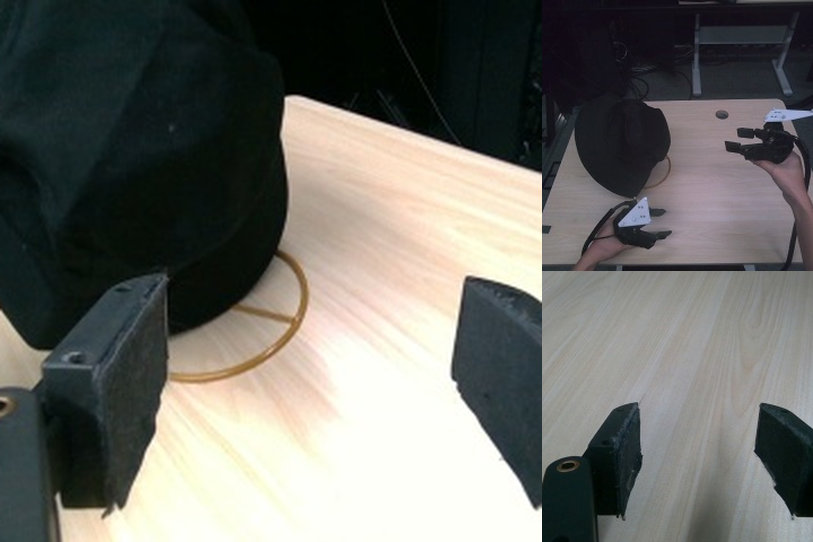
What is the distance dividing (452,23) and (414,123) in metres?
0.321

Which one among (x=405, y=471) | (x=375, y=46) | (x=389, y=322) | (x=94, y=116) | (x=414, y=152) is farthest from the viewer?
(x=375, y=46)

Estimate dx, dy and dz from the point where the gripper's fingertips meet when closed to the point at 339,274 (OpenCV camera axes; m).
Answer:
(0.050, -0.004, 0.298)

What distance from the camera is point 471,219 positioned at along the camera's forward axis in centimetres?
42.8

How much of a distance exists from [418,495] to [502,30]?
4.114 ft

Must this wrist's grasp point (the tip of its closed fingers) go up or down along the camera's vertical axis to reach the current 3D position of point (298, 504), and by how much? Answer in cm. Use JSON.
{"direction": "down", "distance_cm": 12.8}

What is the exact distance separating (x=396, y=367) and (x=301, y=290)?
104mm

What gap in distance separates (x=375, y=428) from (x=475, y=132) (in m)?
1.310

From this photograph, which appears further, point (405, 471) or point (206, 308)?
point (206, 308)

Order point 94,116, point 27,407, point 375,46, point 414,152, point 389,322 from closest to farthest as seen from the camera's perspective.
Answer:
point 27,407 → point 94,116 → point 389,322 → point 414,152 → point 375,46

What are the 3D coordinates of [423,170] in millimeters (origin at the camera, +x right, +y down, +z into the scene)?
(154, -102, 498)

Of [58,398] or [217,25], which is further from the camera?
[217,25]

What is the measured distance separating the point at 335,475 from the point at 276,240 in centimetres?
18.6

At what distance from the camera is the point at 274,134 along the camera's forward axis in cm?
27.9

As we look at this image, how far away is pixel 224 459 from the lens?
12.21 inches

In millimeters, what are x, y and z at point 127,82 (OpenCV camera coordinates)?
(-67, -88, 226)

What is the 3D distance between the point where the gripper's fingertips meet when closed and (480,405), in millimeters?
42

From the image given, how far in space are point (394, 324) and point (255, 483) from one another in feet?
0.488

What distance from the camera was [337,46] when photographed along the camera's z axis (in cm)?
147.7

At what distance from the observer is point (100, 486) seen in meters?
0.070

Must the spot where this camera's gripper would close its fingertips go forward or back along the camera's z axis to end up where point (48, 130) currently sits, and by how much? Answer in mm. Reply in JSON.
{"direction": "forward", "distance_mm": 112}

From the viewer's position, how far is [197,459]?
1.030ft

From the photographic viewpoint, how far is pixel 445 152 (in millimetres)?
516

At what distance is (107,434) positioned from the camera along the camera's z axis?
0.068 meters

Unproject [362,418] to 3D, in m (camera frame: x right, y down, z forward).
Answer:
(0.058, 0.094, 0.311)

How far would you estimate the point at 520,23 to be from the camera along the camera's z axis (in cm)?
115.2
